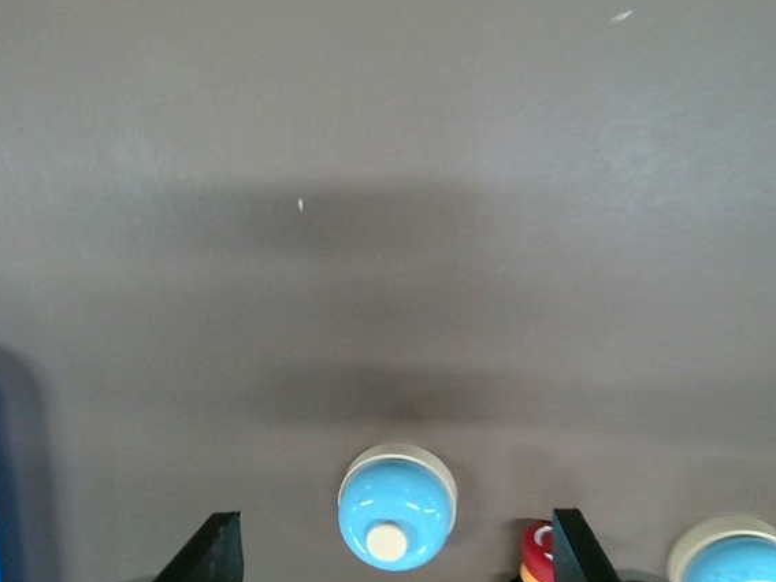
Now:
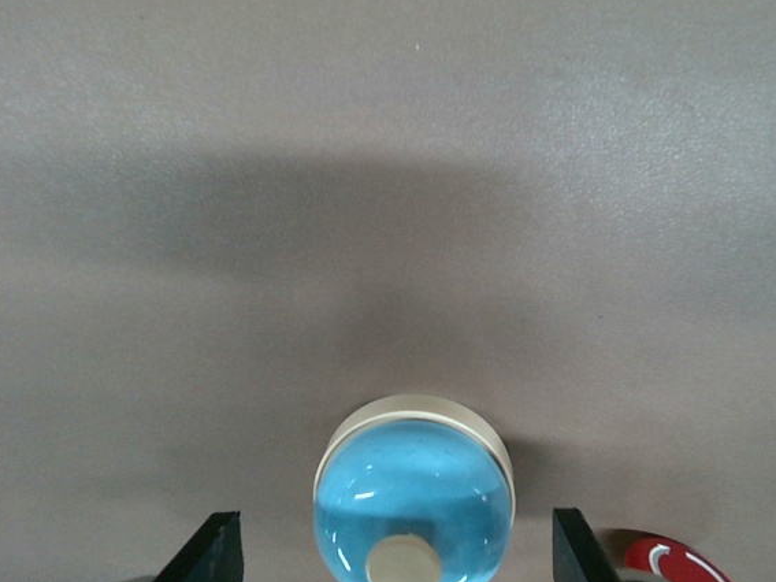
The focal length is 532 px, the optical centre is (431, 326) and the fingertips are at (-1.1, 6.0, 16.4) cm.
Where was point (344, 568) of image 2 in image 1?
[351, 539]
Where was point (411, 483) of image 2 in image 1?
[392, 496]
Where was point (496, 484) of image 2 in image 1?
[442, 498]
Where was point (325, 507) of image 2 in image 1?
[344, 509]
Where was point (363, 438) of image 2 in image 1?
[365, 470]
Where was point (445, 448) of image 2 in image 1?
[413, 477]
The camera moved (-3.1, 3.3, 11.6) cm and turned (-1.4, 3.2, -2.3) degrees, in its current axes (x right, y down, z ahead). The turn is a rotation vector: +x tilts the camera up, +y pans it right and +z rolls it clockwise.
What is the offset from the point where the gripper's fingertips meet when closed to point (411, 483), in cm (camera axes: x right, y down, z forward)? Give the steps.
In image 1: (392, 496)
Lens distortion: small
Corrected for the turn = (392, 496) rotated by (1.4, -3.2, 2.3) degrees = (356, 480)
Disparity in x = 356 - 411 = -55 px
Pixels from centre = 356 - 431 = -75 px
Depth = (focal length × move right - pixels from centre × move ahead) / disparity = (532 × (-3.1) - (-75) × 11.6) / (-55) = (-1649.2 - (-870)) / (-55) = -779.2 / (-55) = 14.2 cm
Right of the camera = (x - centre x) × depth / focal length = (411 - 431) × 14.2 / 532 = -0.5 cm
Down from the camera = (y - centre y) × depth / focal length = (483 - 326) × 14.2 / 532 = 4.2 cm
From the fingertips = (right, down, depth) - fingertips = (-0.5, 4.2, 14.2) - (-1.1, 6.0, 16.4) = (0.6, -1.8, -2.2) cm
Between the fingers? no
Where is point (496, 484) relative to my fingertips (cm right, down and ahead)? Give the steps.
In image 1: (442, 498)
Lens distortion: small
Corrected for the turn = (442, 498) rotated by (1.4, -3.2, 2.3) degrees = (406, 484)
Disparity in x = 406 - 496 = -90 px
Pixels from centre = 406 - 431 = -25 px
Depth = (focal length × move right - pixels from centre × move ahead) / disparity = (532 × (-3.1) - (-25) × 11.6) / (-90) = (-1649.2 - (-290)) / (-90) = -1359.2 / (-90) = 15.1 cm
Right of the camera = (x - centre x) × depth / focal length = (496 - 431) × 15.1 / 532 = 1.8 cm
Down from the camera = (y - centre y) × depth / focal length = (484 - 326) × 15.1 / 532 = 4.5 cm
From the fingertips = (right, down, depth) - fingertips = (1.8, 4.5, 15.1) - (-1.1, 6.0, 16.4) = (2.9, -1.5, -1.3) cm
Between the fingers? maybe
